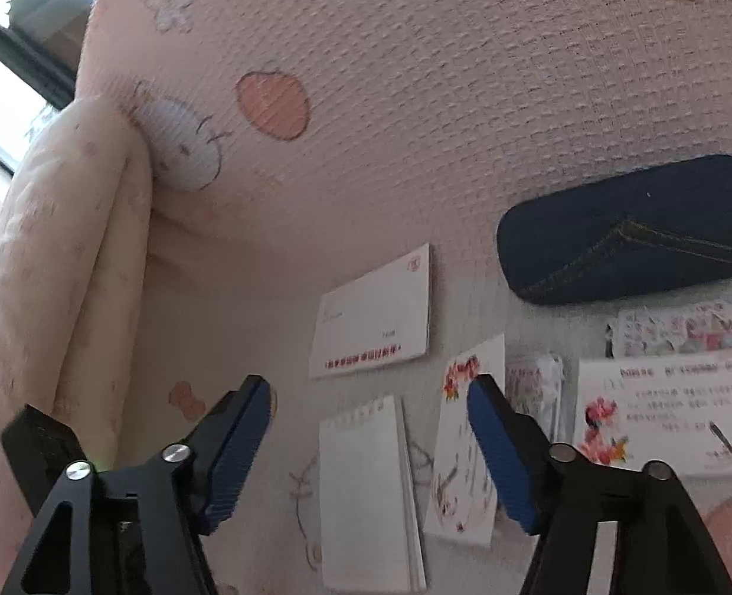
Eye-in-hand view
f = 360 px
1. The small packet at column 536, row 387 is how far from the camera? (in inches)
That's 7.0 inches.
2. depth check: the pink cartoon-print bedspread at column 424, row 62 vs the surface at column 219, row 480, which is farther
The pink cartoon-print bedspread at column 424, row 62 is the more distant one.
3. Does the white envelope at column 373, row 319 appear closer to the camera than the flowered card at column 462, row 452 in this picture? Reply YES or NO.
NO
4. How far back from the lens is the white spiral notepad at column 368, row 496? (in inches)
8.6 inches, roughly.
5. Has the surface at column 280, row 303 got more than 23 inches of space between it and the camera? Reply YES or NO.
NO
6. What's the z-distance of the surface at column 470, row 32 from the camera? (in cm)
Looks like 14.0 centimetres.
